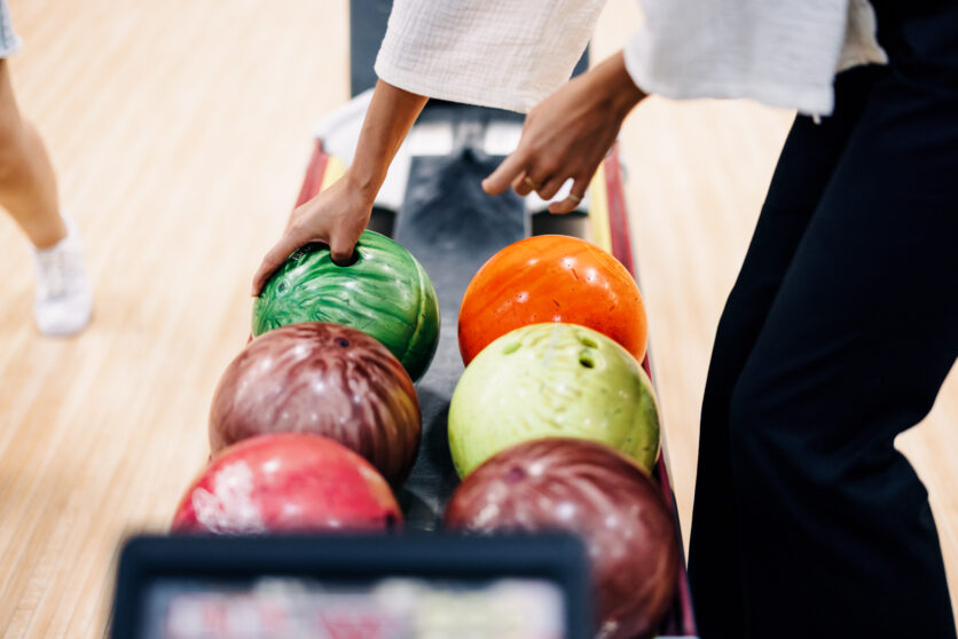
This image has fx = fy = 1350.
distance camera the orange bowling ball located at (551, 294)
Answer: 1.544 metres.
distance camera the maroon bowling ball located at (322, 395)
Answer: 1.349 metres.
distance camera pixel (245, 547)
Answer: 0.985 metres.
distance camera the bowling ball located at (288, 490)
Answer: 1.210 metres.
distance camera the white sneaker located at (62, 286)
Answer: 2.245 metres.
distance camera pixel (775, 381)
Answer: 1.262 metres.
